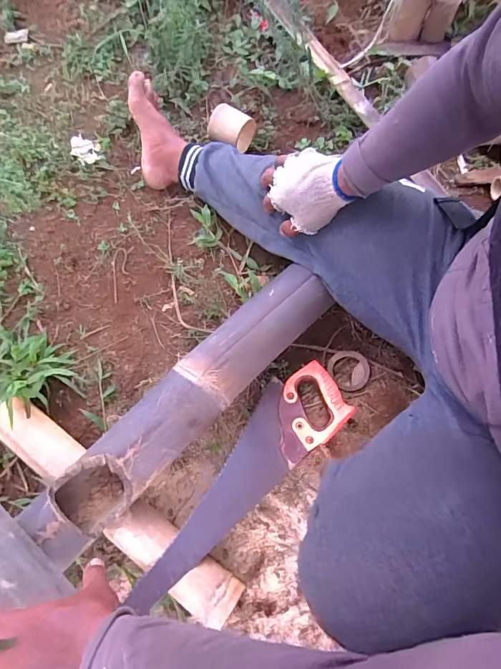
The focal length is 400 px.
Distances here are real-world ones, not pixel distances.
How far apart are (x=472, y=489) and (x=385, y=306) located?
326mm

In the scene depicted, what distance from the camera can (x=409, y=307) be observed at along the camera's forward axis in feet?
1.784

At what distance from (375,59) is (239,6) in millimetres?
343

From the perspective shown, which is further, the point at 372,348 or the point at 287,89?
the point at 287,89

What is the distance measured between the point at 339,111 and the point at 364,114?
0.059 metres

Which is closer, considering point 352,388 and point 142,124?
point 352,388

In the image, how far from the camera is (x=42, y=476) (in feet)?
2.063

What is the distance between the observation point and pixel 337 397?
2.168ft

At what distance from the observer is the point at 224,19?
0.950 metres

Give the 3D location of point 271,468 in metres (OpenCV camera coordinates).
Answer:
(0.032, 0.205, 0.618)

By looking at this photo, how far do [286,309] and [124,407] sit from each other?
0.343m

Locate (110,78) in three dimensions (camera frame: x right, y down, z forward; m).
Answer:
(-0.329, -0.601, 0.951)

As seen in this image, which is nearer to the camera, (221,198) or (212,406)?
(212,406)

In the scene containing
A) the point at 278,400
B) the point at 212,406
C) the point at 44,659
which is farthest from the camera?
the point at 278,400

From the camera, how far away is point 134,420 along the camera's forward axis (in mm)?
574

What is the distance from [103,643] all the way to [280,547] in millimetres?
332

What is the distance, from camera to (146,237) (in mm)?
825

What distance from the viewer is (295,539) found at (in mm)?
622

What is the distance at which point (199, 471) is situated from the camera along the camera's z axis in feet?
2.189

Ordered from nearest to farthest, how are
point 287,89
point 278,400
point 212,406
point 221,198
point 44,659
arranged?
point 44,659 < point 212,406 < point 278,400 < point 221,198 < point 287,89

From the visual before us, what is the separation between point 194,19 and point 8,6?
569 millimetres

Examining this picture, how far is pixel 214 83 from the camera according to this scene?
0.927 metres

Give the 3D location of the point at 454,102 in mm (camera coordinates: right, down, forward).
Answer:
(211, -240, 418)
